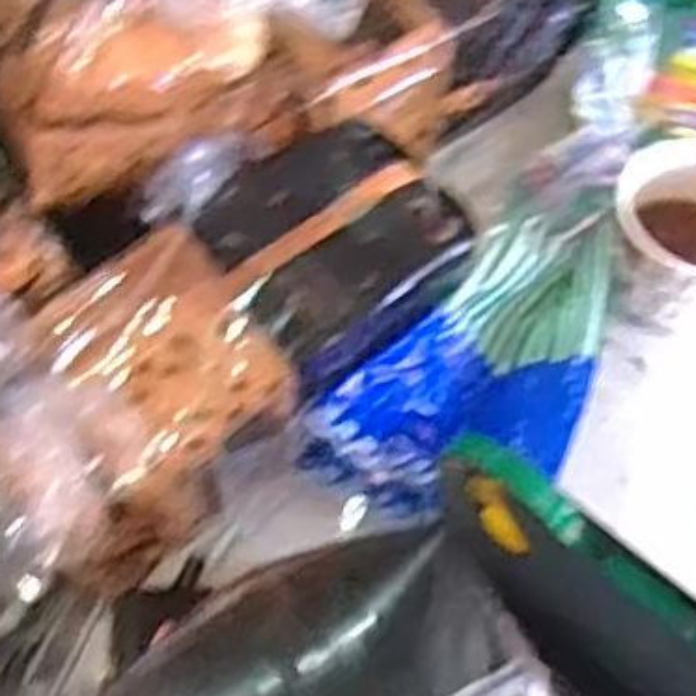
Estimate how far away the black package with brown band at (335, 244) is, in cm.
59.4
